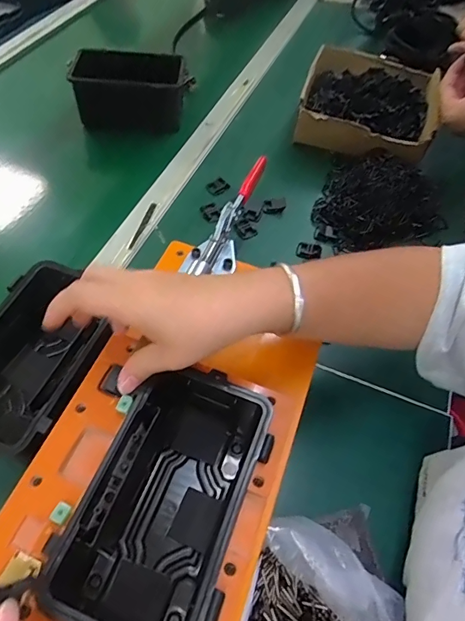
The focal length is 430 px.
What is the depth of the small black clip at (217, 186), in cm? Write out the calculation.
Edges: (208, 192), (226, 182)
Real size ≈ 3.1 cm
Size in pixels = sqrt((226 - 208)^2 + (192 - 182)^2) = 21 px
Depth = focal length * real size / size in pixels = 430 * 3.1 / 21 = 63.5 cm
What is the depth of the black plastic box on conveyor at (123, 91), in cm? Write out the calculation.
Edges: (67, 74), (195, 82)
Real size ≈ 20.1 cm
Size in pixels = sqrt((195 - 67)^2 + (82 - 74)^2) = 128 px
Depth = focal length * real size / size in pixels = 430 * 20.1 / 128 = 67.5 cm
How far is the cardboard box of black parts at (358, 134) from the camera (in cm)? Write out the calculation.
Edges: (301, 92), (439, 120)
Real size ≈ 23.8 cm
Size in pixels = sqrt((439 - 301)^2 + (120 - 92)^2) = 141 px
Depth = focal length * real size / size in pixels = 430 * 23.8 / 141 = 72.6 cm
